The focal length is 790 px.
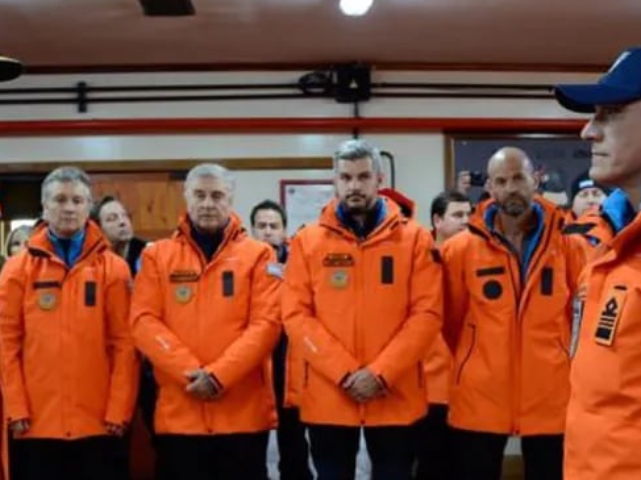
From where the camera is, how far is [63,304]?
3.19 metres

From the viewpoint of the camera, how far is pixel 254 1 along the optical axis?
16.6 ft

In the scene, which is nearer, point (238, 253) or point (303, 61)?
point (238, 253)

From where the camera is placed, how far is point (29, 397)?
3141 millimetres

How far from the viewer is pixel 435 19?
542cm

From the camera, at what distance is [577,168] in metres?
6.51

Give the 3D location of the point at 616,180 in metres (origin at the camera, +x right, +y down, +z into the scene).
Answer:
(0.57, -0.11, 1.56)

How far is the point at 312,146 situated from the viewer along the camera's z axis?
6.30m

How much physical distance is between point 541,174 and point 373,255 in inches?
148

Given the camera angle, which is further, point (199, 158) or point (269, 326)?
point (199, 158)

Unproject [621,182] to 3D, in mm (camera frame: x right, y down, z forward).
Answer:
(584, -110, 1562)

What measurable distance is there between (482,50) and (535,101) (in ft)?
2.31

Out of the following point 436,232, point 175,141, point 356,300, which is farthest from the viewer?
point 175,141

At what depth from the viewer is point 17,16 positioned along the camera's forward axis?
5191mm

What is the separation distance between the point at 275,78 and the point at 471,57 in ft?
5.00

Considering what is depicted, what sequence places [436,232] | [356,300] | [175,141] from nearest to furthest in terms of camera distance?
[356,300], [436,232], [175,141]

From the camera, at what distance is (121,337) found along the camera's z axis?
10.7 ft

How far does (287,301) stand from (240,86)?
3509 mm

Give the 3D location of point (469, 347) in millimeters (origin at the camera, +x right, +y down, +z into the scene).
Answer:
(581, 425, 3085)

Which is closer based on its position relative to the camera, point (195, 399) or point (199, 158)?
point (195, 399)

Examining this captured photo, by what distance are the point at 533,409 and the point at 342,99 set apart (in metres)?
3.81

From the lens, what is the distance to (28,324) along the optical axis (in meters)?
3.18

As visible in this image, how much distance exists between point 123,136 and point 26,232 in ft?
5.99
